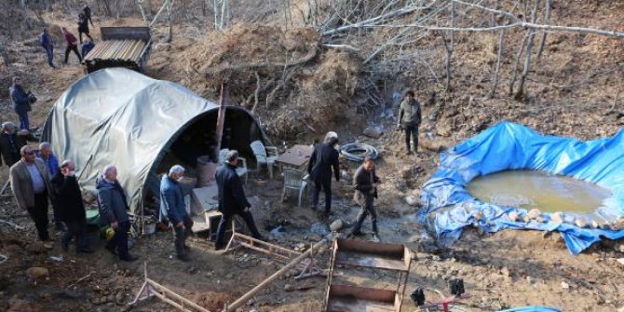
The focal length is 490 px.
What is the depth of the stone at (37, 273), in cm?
653.5
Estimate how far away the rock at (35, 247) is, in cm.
710.5
